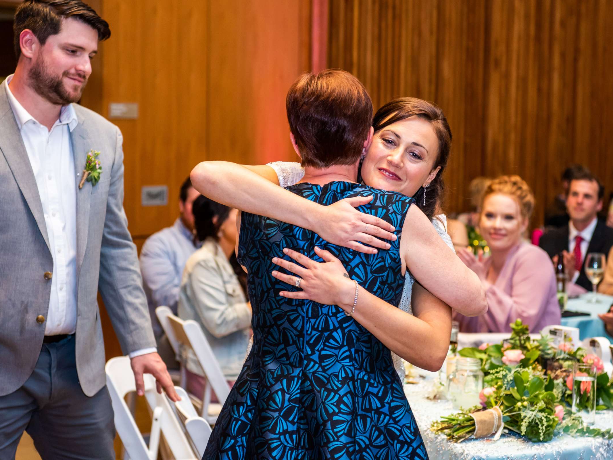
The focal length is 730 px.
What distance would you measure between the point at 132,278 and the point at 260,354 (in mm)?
926

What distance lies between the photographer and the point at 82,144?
88.6 inches

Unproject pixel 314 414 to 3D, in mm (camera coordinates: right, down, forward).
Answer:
(16, 379, 1500)

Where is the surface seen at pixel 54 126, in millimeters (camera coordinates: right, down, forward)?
(-758, -312, 2208)

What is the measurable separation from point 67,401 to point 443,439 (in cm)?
114

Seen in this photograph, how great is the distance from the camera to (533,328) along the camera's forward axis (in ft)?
12.5

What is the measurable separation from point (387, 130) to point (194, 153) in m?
4.28

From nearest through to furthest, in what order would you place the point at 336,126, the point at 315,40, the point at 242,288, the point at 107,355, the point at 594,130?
1. the point at 336,126
2. the point at 242,288
3. the point at 107,355
4. the point at 315,40
5. the point at 594,130

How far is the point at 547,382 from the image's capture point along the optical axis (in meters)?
2.44

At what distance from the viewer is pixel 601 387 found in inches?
99.2

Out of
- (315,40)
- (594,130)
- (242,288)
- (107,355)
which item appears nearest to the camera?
(242,288)

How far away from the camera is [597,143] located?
8.83m

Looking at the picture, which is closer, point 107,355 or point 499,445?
point 499,445

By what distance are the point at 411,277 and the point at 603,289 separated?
4.01 m

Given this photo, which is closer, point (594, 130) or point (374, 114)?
point (374, 114)

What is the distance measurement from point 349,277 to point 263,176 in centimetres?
41

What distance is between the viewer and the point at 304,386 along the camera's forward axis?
1515mm

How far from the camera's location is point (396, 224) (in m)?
1.51

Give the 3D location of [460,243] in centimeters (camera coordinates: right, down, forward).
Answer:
(124, 11, 585)

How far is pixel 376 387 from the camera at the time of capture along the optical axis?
1.54m

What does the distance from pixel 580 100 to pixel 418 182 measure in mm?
7399

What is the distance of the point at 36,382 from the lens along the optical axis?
214 cm
